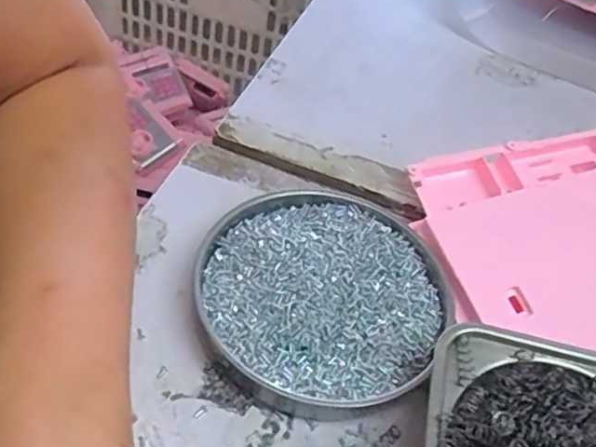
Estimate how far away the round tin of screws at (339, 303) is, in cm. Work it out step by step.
Edges: (194, 303), (452, 303)
Real size ≈ 14.0 cm
Size in the image = 452 − 194 = 258 px
Focal length ≈ 640 px
Distance from the camera = focal length × real size ÷ size in the image = 640 × 14.0 ÷ 258 = 34.7 cm
